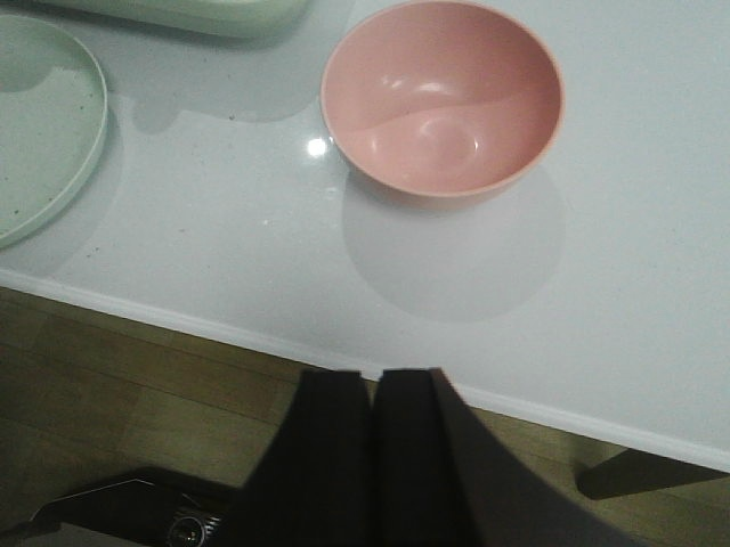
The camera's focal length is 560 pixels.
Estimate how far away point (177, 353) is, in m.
1.117
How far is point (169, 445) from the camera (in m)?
1.049
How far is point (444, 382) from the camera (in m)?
0.103
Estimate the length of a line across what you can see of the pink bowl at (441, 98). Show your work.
Physical size ≈ 13.5 cm
Edges: (322, 98), (562, 98)
Size in pixels = 562 - 322 = 240 px
